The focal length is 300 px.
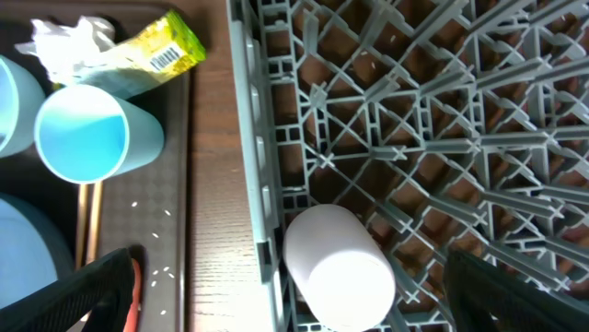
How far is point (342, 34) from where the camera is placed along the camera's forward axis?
11.61 inches

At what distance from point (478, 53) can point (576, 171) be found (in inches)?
5.69

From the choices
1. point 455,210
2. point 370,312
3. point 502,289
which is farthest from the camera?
point 455,210

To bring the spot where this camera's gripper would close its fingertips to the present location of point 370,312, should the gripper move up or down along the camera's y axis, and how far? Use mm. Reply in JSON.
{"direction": "down", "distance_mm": 56}

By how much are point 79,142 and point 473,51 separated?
36.7 centimetres

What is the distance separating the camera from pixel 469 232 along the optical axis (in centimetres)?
29.5

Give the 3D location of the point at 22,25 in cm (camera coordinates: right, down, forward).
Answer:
(-29.0, -15.0, 31.9)

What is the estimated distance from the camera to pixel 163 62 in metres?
0.267

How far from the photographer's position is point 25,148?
0.323 meters

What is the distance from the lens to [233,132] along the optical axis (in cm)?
31.2

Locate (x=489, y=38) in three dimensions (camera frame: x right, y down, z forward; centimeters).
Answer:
(18.3, -11.7, 27.4)

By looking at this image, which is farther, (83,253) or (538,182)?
(83,253)

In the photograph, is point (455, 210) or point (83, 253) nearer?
point (455, 210)

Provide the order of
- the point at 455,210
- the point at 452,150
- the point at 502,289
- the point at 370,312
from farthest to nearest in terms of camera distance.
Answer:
the point at 452,150
the point at 455,210
the point at 370,312
the point at 502,289

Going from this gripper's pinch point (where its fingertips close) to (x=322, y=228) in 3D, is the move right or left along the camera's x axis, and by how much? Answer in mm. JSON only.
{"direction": "right", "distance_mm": 23}

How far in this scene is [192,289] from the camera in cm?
32.1

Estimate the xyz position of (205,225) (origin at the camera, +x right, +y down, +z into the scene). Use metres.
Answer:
(-0.091, 0.065, 0.317)

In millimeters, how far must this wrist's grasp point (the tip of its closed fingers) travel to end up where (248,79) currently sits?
156

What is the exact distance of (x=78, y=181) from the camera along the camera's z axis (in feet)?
0.776

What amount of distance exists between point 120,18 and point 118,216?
20.9 centimetres

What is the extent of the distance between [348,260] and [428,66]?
21.3cm

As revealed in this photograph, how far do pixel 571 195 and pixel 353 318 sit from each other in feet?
0.779

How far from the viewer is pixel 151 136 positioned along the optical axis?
27.8 cm

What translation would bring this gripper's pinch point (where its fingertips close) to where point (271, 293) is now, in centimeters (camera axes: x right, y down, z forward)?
(-1.5, 5.8, 12.1)

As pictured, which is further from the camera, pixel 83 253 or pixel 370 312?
pixel 83 253

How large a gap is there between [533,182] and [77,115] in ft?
1.372

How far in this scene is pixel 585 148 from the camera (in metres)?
0.268
